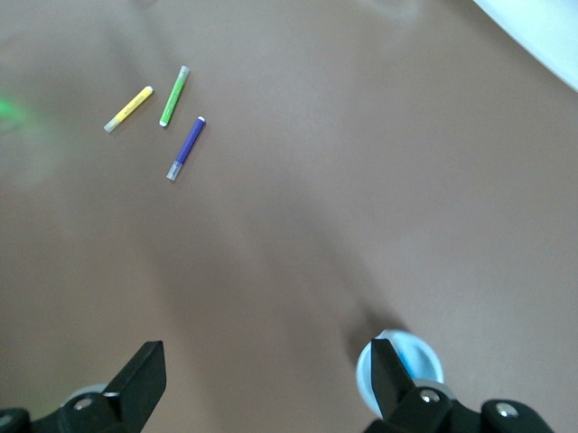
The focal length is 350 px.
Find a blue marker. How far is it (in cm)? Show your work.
Location: (200, 124)
Edges: (170, 178), (202, 118)
Size in the image = √((202 − 170)² + (178 − 118)²) = 68 px
True size ≈ 12.9 cm
Depth = focal length × true size ÷ size in the image = 350 × 12.9 ÷ 68 = 66.4 cm
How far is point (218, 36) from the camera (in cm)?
71.4
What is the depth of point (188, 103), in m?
0.693
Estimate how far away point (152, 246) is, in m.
0.636
